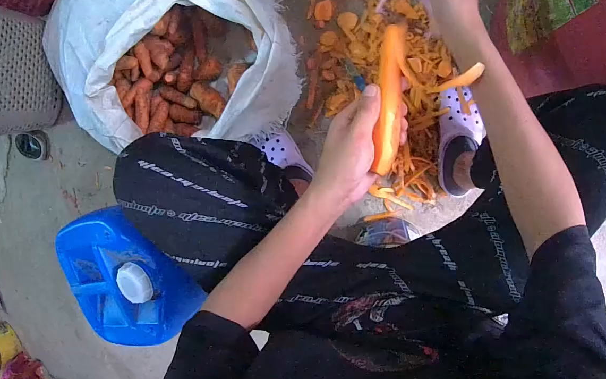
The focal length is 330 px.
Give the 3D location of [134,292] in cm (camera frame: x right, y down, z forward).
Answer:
(-28.7, 17.8, 48.3)

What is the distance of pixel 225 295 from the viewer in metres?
0.34

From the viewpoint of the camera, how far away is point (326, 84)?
0.69 metres

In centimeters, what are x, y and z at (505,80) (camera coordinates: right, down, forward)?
(17.9, -9.5, 23.9)

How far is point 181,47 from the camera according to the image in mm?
712

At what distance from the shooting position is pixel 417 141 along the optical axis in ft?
2.13

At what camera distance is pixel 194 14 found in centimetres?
67.9

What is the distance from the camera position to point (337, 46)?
0.66 m

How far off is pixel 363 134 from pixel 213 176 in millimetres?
190

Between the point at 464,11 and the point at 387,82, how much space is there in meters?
0.10

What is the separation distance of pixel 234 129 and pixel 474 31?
52.5 cm

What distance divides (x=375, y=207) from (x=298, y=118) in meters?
0.26

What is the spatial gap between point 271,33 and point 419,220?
1.695 ft

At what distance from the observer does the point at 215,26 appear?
2.282 feet

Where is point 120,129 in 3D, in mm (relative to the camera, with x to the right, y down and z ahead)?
(-403, -119, 625)

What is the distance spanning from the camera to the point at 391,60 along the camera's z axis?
0.954 feet

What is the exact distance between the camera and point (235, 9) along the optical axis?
0.54 meters
